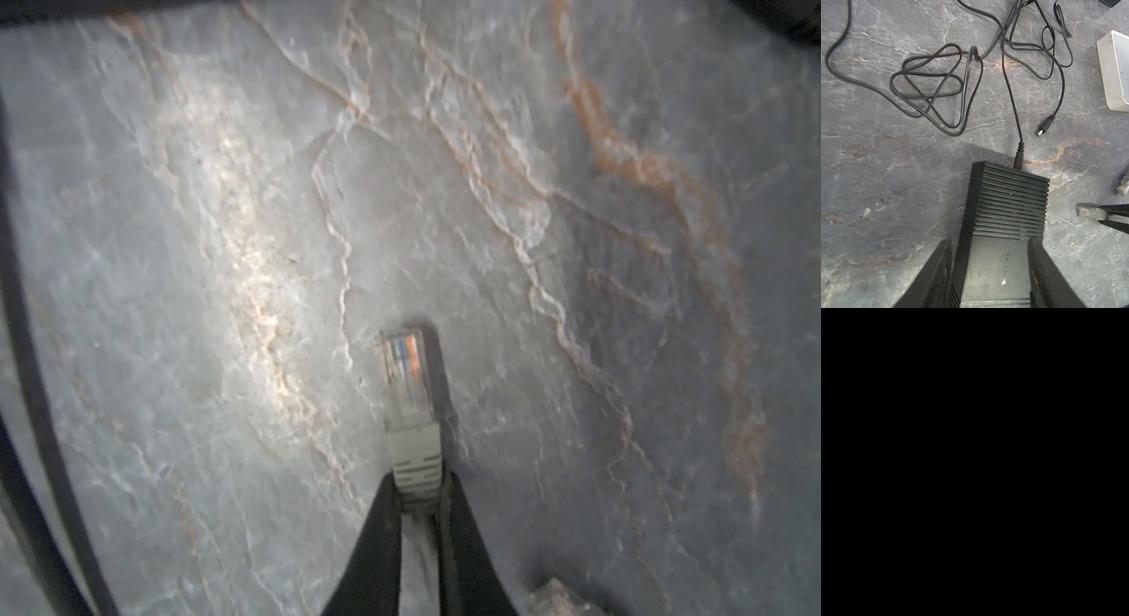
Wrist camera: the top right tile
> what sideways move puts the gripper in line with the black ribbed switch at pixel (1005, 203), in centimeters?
right 1.7
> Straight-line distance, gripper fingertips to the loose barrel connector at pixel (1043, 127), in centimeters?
13.5
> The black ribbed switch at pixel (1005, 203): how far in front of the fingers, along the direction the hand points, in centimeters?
4.4
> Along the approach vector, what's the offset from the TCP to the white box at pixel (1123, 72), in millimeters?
202
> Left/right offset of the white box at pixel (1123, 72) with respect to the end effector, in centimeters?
right 19.8
